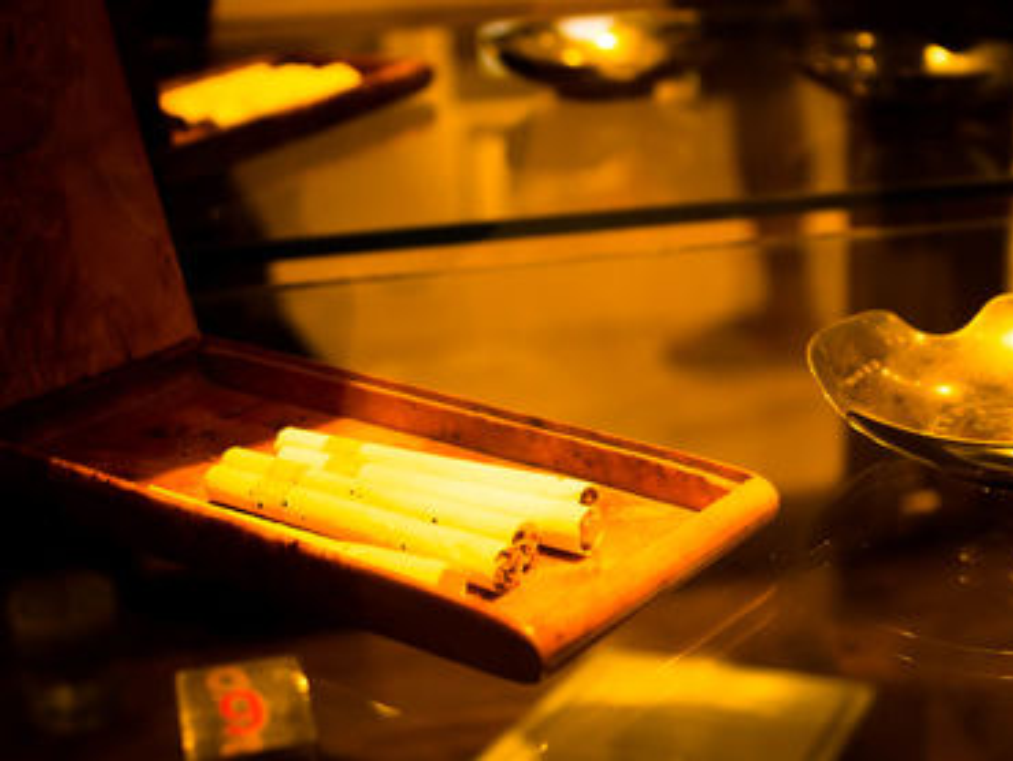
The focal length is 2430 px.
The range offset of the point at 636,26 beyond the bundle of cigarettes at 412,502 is 0.33 meters.
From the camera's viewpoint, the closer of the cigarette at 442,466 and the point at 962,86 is the cigarette at 442,466.
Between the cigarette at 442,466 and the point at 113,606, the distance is 0.07 meters.
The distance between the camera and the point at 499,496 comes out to 0.47 meters.
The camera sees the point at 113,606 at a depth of 0.47 meters.
